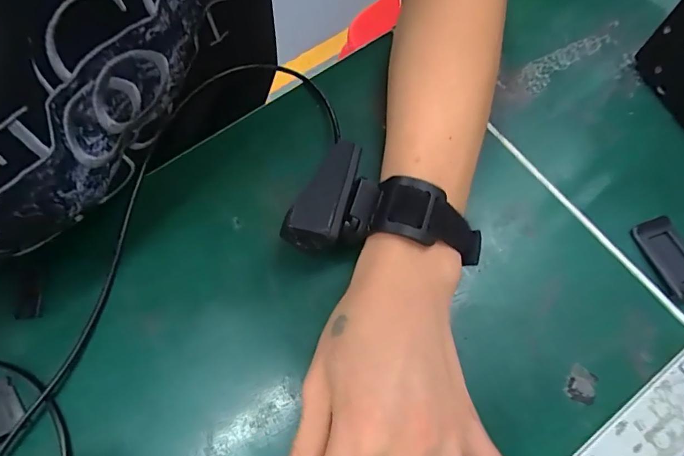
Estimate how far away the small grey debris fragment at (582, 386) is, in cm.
23.8
